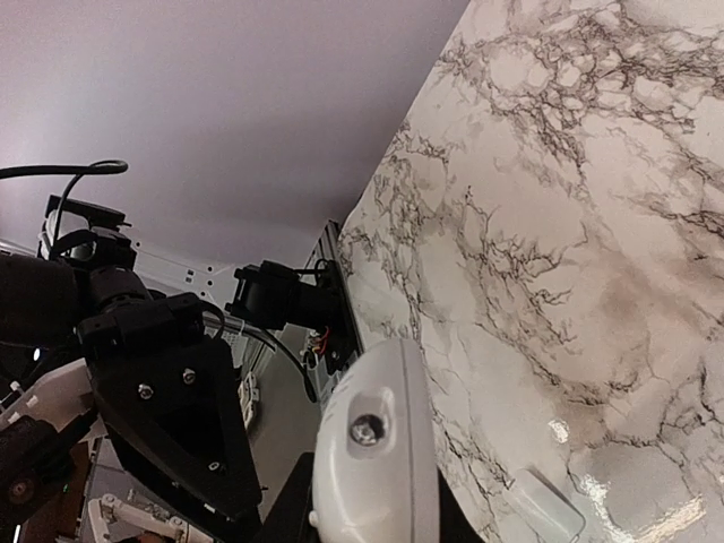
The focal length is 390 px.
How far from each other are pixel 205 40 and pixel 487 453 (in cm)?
64.1

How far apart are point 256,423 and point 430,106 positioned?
2.312 feet

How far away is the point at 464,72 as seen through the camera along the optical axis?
0.435 metres

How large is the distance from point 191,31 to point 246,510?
62.6cm

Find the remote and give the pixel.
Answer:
[373,451]

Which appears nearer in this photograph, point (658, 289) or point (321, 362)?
point (658, 289)

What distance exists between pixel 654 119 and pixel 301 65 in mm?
514

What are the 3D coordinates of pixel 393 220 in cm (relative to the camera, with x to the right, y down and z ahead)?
(5.1, -6.2, 49.7)

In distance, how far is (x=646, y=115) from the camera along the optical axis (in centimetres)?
19.7

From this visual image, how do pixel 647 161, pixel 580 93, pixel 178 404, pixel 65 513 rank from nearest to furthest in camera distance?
pixel 178 404, pixel 647 161, pixel 580 93, pixel 65 513

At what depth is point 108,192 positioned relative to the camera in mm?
615

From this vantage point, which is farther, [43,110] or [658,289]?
[43,110]

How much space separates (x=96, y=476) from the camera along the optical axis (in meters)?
2.483

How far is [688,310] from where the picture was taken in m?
0.152

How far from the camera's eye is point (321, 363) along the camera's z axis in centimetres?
55.5

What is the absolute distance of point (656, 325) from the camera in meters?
0.168

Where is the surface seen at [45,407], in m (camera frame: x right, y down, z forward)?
(-0.131, 0.059, 0.123)

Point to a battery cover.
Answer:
(552,507)

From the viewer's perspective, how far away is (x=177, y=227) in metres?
0.687
